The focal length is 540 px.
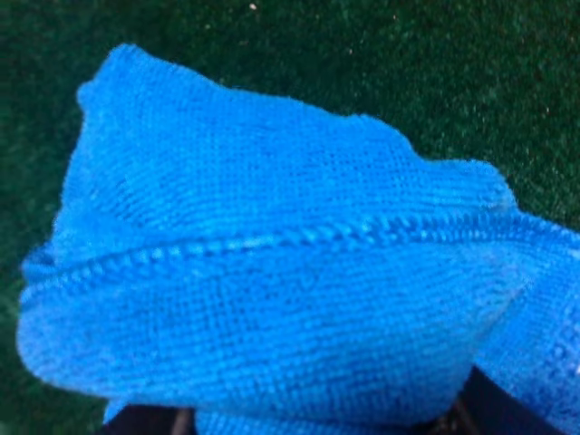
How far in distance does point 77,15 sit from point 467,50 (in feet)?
0.416

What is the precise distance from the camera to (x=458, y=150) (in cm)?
18.6

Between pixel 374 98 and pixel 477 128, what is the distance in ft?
0.119

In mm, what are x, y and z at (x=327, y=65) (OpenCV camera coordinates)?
(13, -51, 181)

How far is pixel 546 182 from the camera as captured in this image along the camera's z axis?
0.189 metres

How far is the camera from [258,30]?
0.179 metres

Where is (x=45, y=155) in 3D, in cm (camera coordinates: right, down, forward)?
(-8.1, -2.2, 18.5)

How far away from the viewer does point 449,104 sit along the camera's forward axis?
0.184 m

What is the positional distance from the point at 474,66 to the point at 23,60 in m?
0.148

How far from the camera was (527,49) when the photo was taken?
0.182m

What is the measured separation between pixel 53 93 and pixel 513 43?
0.498 ft

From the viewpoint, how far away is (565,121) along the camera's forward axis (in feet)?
0.611

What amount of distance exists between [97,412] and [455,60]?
0.575ft

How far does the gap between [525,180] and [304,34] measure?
0.295ft

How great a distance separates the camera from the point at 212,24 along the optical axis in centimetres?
17.8

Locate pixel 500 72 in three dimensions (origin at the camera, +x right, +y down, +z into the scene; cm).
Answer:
(7.0, -4.9, 18.3)

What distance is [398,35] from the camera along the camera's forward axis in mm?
180

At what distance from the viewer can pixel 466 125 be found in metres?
0.185
